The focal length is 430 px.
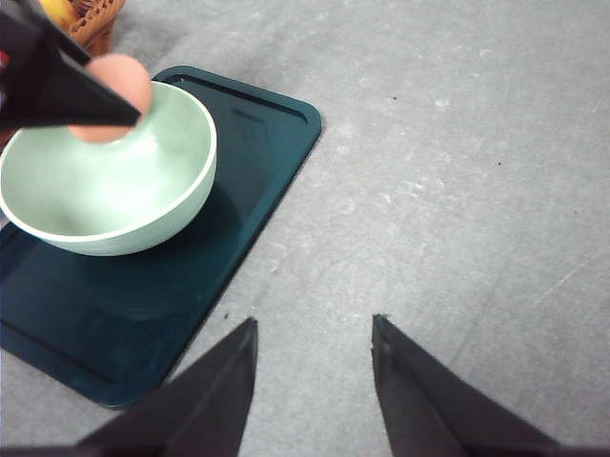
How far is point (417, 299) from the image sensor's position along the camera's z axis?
28.2 centimetres

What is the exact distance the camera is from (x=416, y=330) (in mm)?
270

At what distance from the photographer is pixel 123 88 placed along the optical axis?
23.4 centimetres

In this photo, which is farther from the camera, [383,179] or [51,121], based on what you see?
[383,179]

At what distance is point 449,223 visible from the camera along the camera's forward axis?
313 millimetres

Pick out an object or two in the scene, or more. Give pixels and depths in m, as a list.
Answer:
- bowl (114, 182): 0.318 m

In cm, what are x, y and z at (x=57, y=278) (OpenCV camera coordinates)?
(-17.0, 3.4, 28.9)

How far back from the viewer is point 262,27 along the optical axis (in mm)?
443

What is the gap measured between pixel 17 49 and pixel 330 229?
203mm

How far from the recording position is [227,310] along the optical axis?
10.96 inches

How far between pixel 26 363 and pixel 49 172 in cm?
12.2

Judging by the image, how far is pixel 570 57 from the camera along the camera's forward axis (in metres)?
0.412

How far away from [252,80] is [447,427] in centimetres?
37.6

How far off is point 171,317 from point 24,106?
0.142m

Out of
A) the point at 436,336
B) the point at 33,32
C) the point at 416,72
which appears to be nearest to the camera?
the point at 33,32

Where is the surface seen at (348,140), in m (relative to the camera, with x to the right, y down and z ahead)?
(0.029, -0.072, 0.358)

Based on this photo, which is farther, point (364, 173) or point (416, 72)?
point (416, 72)

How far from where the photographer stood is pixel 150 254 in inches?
11.71
